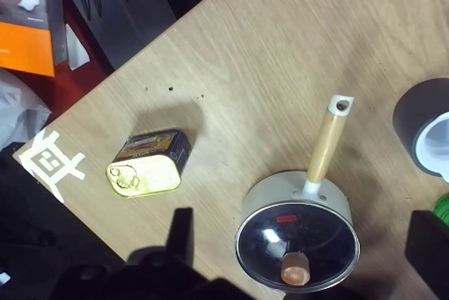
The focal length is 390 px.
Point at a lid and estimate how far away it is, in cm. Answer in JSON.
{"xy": [296, 238], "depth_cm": 52.7}
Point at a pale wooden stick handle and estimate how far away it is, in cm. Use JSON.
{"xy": [334, 121], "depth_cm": 42.9}
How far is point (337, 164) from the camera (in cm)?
56.4
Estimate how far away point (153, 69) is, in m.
0.53
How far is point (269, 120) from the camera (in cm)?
54.6
